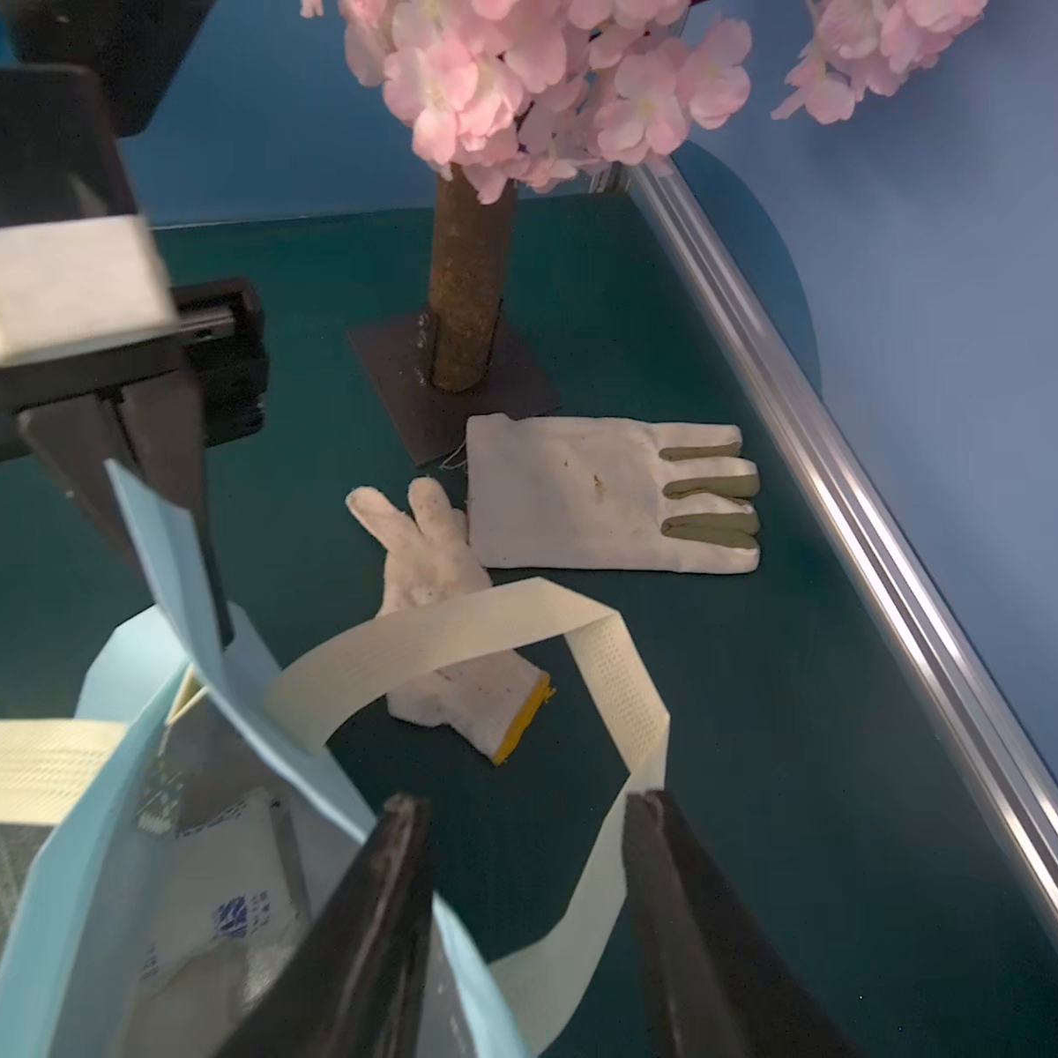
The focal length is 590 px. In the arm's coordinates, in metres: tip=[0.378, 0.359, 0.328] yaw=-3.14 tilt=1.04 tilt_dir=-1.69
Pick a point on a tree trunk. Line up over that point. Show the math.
Tree trunk: pixel (467, 285)
Spot straight below the gripper: (419, 884)
Offset right in the image ≈ -0.005 m (measured parallel to the ground, though from here the point appears right of the landing spot)
Offset up in the image ≈ 0.339 m
Image right, in the arm's axes = (cos(yaw), sin(yaw)) = (cos(-3.14), sin(-3.14)) = (-1.000, -0.002)
Image up, in the arm's axes = (-sin(yaw), cos(yaw)) = (0.002, -1.000)
Move = offset right × image right + offset up × image up = -0.005 × (-1.000, -0.002) + 0.339 × (0.002, -1.000) = (0.006, -0.339) m
Target = tip + move = (0.378, 0.359) + (0.006, -0.339) = (0.384, 0.020) m
Distance to move = √(0.006² + (-0.339)²) = 0.339 m
Lined up to begin with (within 0.02 m)? 0.339 ≥ 0.02, so no
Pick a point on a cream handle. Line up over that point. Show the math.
Cream handle: pixel (624, 724)
Spot straight below the gripper: (419, 884)
Offset right in the image ≈ 0.041 m
Offset up in the image ≈ 0.031 m
Image right, in the arm's axes = (cos(yaw), sin(yaw)) = (cos(-3.14), sin(-3.14)) = (-1.000, -0.002)
Image up, in the arm's axes = (-sin(yaw), cos(yaw)) = (0.002, -1.000)
Move = offset right × image right + offset up × image up = 0.041 × (-1.000, -0.002) + 0.031 × (0.002, -1.000) = (-0.041, -0.031) m
Target = tip + move = (0.378, 0.359) + (-0.041, -0.031) = (0.337, 0.328) m
Distance to move = √((-0.041)² + (-0.031)²) = 0.051 m
Lined up to begin with (within 0.02 m)? 0.051 ≥ 0.02, so no
